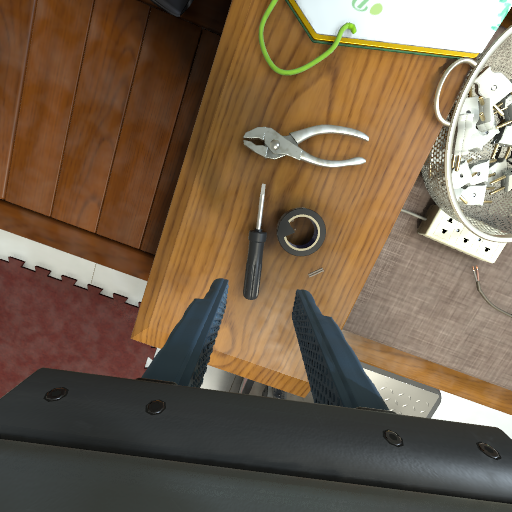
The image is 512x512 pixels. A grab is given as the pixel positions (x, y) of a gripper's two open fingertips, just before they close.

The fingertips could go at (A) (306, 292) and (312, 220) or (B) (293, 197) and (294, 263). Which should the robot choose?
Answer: B

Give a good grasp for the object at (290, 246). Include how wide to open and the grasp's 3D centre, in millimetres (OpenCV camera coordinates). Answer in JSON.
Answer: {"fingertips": [[277, 256], [322, 205]], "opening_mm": 73, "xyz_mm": [48, -27, 290]}

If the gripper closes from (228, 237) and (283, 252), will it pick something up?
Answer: No

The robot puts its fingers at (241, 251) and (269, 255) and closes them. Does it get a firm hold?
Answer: Yes

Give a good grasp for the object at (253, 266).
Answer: [[241, 249], [269, 254]]

